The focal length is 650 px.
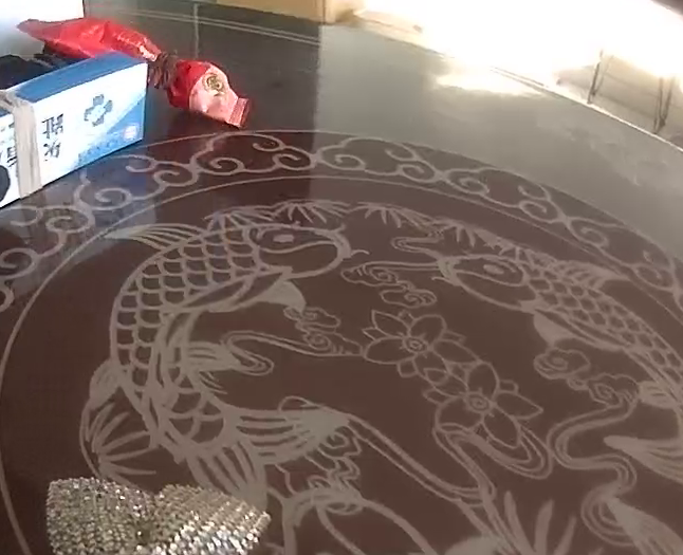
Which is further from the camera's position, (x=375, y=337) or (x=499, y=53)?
(x=499, y=53)

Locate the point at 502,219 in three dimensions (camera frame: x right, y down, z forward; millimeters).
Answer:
(68, -27, 272)

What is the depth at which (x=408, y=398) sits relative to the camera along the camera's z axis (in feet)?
0.574

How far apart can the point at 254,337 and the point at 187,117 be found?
17.8cm

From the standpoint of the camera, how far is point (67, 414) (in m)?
0.153

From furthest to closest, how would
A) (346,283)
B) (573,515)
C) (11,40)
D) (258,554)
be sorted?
(11,40) > (346,283) > (573,515) > (258,554)

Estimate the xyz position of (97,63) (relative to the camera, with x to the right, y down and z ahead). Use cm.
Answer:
(-10.0, -10.0, 26.5)

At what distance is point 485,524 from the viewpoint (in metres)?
0.143

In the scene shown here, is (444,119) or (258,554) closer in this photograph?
(258,554)

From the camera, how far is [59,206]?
0.787 ft

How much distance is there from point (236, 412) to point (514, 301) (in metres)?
0.109

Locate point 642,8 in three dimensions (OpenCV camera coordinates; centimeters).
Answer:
(122.7, -114.7, 227.3)

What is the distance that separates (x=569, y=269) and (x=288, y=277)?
113mm

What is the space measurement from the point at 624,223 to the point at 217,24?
362 mm

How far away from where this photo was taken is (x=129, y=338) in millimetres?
180

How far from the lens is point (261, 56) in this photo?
42.9 cm

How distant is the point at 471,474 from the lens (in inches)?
6.13

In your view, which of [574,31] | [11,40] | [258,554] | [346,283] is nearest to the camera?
[258,554]

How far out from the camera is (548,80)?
2574mm

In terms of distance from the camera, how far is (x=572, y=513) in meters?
0.150

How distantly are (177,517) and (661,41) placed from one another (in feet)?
9.035

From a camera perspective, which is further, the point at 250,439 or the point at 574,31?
the point at 574,31

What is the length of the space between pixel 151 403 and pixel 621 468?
130 mm
